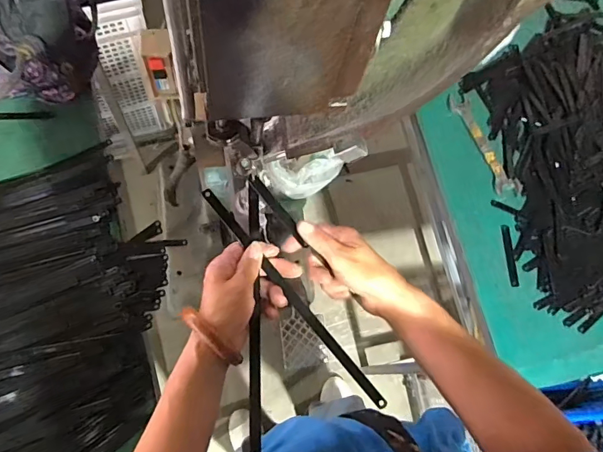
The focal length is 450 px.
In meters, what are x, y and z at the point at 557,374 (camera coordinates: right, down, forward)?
(0.386, 0.229, 0.695)

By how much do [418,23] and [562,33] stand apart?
78.3cm

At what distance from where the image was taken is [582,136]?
0.842 meters

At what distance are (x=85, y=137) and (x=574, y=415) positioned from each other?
140.2cm

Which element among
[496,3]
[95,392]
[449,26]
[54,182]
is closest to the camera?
[496,3]

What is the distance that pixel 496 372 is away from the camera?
0.423 metres

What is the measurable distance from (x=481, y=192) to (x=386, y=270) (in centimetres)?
41.8

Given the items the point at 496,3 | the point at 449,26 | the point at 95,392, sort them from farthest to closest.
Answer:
1. the point at 95,392
2. the point at 449,26
3. the point at 496,3

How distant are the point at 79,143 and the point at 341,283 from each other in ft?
1.869

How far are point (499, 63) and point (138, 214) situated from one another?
120.2 centimetres

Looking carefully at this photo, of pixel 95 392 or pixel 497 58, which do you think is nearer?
pixel 95 392

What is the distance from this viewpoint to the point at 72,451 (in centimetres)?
64.0

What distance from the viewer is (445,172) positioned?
0.792 meters

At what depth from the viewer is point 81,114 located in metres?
0.794

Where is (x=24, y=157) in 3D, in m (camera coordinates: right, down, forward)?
(-0.492, -0.119, 0.774)

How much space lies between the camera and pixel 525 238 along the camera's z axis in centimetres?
76.6

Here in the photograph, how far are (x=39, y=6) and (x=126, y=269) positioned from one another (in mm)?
509

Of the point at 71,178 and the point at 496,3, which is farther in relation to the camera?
the point at 71,178

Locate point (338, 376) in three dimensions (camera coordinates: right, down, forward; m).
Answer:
(0.120, 0.507, 1.477)

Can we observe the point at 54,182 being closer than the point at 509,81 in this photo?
Yes

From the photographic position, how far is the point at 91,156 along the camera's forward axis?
0.777m

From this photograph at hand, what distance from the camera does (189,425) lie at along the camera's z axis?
0.387m

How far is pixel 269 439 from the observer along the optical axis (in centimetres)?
50.1
